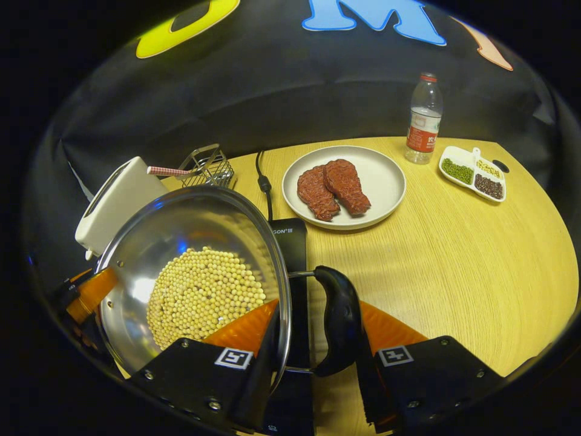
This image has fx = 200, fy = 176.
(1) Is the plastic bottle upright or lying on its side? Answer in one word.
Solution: Upright
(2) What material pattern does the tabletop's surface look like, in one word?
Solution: Woodgrain
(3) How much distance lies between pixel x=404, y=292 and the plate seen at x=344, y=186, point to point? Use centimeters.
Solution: ~20.0cm.
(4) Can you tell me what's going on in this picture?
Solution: Black and orange grippers are by a metal pan of pale yellow beans, over a wooden table with a plate of reddish-brown drumstick-shaped food, a bottle, a divided dish, a wire basket and a white appliance that looks like a toaster.
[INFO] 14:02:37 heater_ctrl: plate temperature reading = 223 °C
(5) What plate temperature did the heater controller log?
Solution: 223 °C
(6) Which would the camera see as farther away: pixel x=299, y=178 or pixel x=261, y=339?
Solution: Pixel x=299, y=178.
